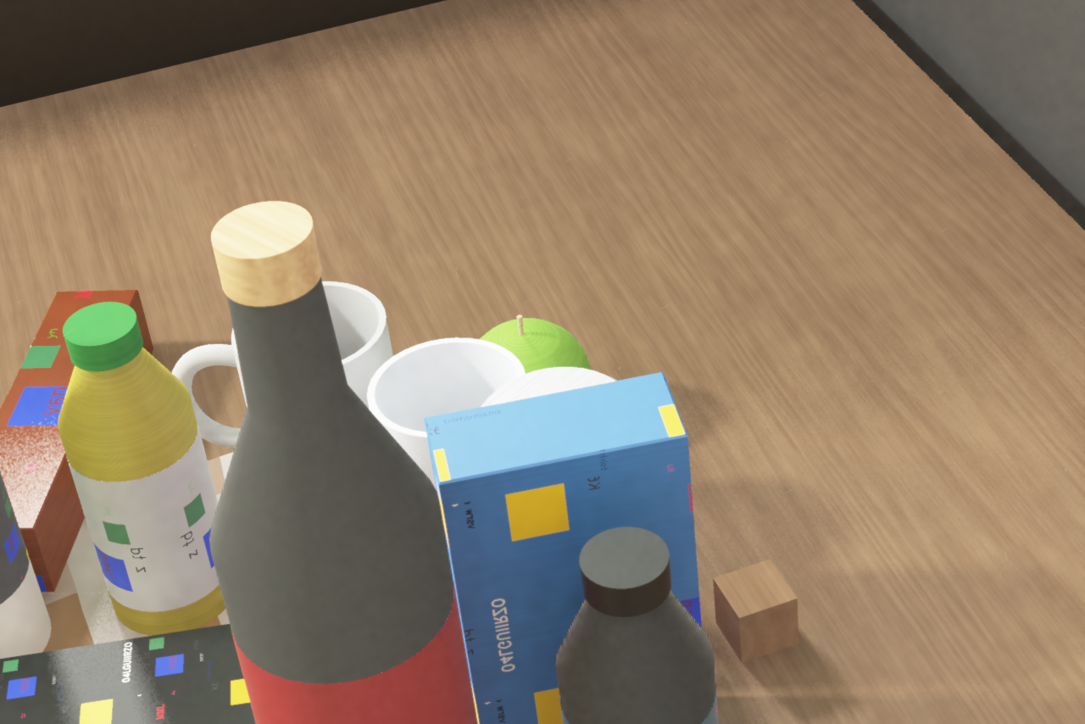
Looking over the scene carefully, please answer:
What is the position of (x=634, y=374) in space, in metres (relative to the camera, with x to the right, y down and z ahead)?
(0.046, 0.006, 1.027)

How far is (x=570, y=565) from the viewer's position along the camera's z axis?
2.447 feet

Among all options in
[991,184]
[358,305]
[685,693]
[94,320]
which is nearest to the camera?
[685,693]

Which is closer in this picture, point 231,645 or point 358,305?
point 231,645

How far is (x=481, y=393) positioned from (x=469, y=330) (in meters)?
0.151

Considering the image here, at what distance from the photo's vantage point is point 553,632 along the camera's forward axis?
2.505 feet

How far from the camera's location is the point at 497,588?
0.746 meters

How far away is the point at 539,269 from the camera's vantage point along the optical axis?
1107 mm

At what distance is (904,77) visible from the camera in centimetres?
122.8

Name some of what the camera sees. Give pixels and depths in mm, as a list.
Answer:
- cube [756, 610]: 851 mm

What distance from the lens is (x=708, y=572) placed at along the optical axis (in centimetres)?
91.0

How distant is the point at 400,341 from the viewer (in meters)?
1.068

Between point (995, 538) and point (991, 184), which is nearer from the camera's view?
point (995, 538)

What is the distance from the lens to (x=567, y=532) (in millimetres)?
736

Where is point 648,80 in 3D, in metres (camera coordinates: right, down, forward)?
(0.064, -0.170, 1.254)

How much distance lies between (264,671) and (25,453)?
32.5 cm

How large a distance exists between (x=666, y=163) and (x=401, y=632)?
562mm

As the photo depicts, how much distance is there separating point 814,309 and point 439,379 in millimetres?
231
